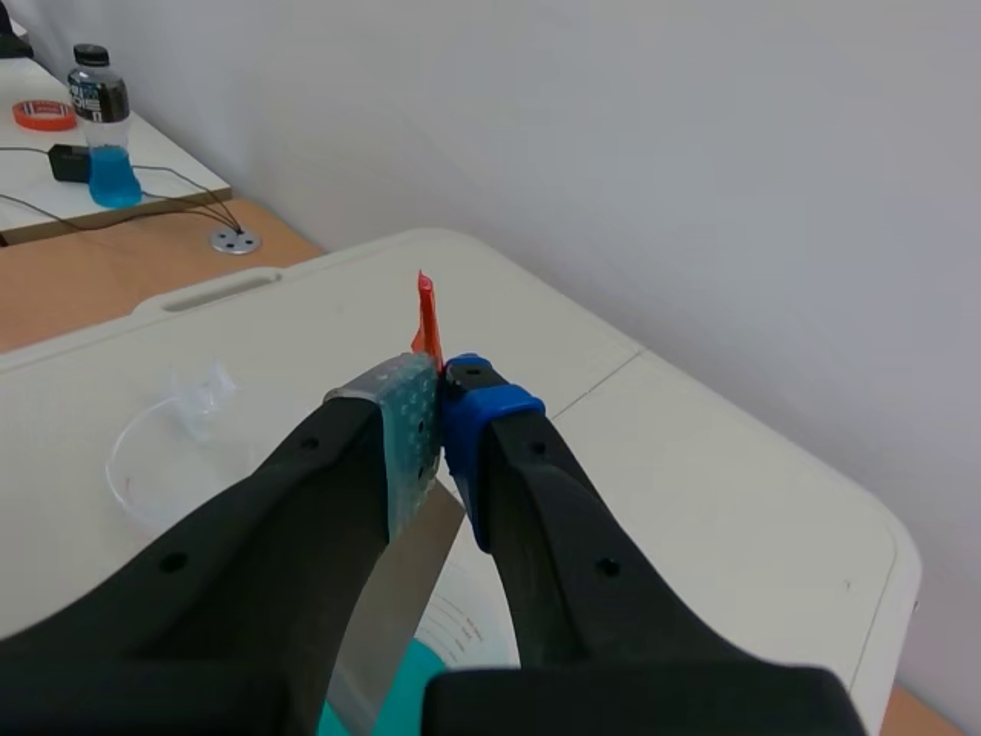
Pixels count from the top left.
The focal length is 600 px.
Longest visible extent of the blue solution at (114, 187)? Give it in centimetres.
9.1 cm.
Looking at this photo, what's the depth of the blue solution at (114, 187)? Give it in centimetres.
90.1 cm.
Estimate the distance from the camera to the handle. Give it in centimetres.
49.1 cm.
